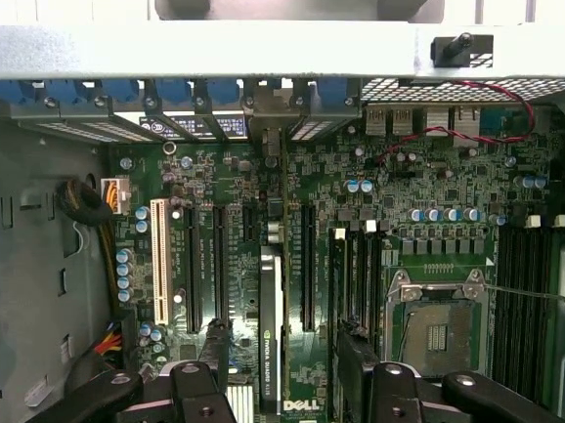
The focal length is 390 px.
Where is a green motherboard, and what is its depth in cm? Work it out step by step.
Location: (359, 227)
Edges: (129, 295), (497, 269)
Apparent size = sqrt((497 - 129)^2 + (295 - 269)^2) = 369 px
Actual size: about 26.6 cm
Distance = focal length * actual size / apparent size = 390 * 26.6 / 369 = 28.1 cm
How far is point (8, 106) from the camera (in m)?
0.155
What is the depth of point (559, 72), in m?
0.119
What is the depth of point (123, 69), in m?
0.115
